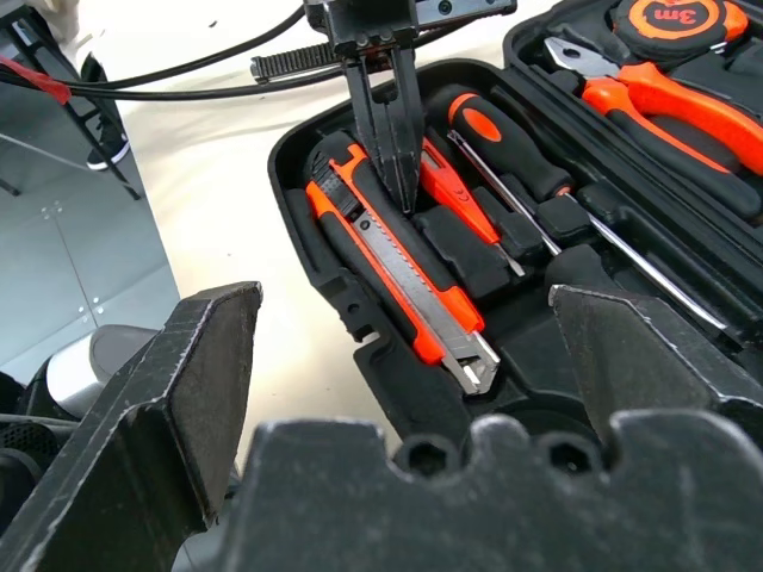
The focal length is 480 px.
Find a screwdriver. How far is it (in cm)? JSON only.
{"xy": [372, 237], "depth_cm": 22.0}
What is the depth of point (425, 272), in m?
0.205
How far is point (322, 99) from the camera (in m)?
0.310
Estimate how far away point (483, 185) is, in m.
0.235
